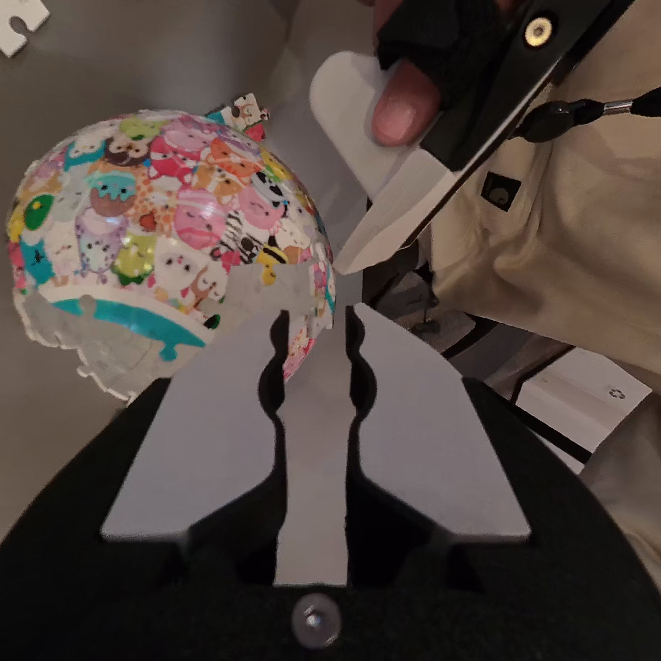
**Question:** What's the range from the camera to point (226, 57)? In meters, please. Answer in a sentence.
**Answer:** Its depth is about 0.213 meters.

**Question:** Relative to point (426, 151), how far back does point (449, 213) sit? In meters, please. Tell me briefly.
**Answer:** Around 0.304 meters deeper.

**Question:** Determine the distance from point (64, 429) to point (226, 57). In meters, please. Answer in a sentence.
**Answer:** The distance is about 0.236 meters.

